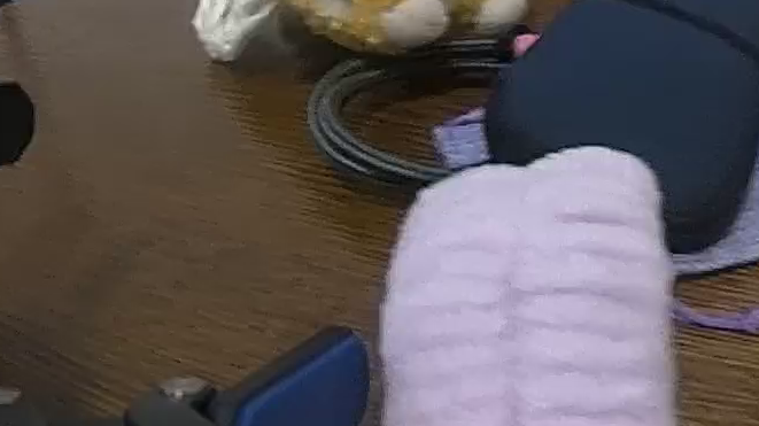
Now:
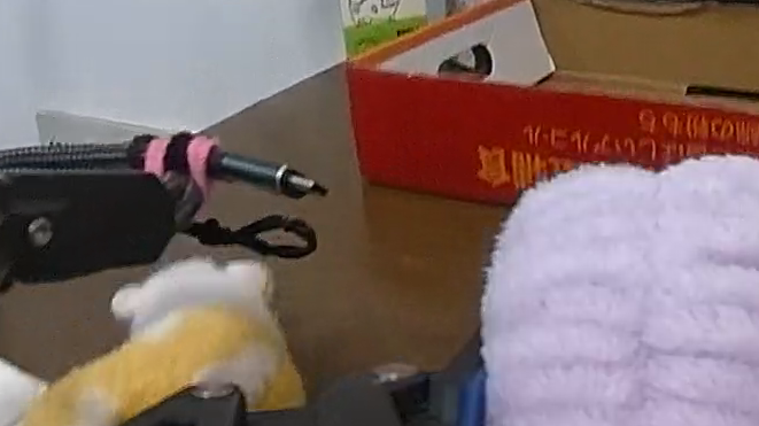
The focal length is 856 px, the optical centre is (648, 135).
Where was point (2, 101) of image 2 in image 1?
out of view
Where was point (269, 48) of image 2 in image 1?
out of view
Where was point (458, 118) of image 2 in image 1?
out of view
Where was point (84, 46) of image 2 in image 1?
out of view
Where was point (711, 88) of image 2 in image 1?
out of view
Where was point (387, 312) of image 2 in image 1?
out of view
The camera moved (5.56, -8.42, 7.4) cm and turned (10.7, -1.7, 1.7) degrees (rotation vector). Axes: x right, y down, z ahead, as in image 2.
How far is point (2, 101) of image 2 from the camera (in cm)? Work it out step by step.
Same point in image 1: out of view, so can't triangulate
Depth ≈ 115.4 cm
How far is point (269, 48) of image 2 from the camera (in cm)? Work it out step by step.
Same point in image 1: out of view, so can't triangulate
Depth ≈ 91.8 cm
